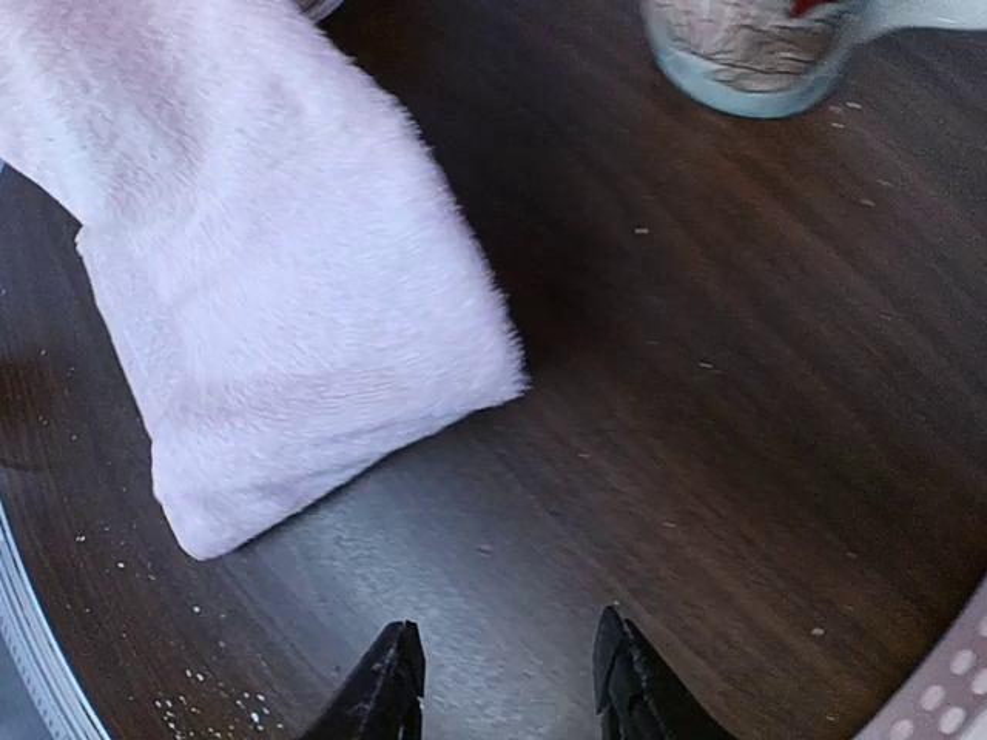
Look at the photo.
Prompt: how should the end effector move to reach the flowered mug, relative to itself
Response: 0.073 m right, then 0.121 m up, then 0.089 m forward

